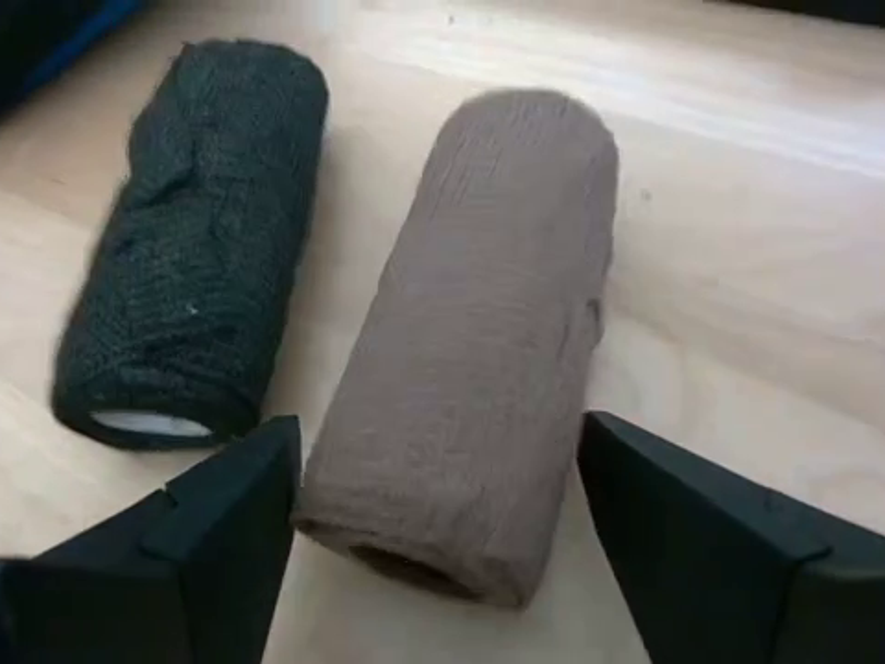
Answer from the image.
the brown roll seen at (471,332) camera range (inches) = 3.6
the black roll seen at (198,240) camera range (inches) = 4.6
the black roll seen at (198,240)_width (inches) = 1.6
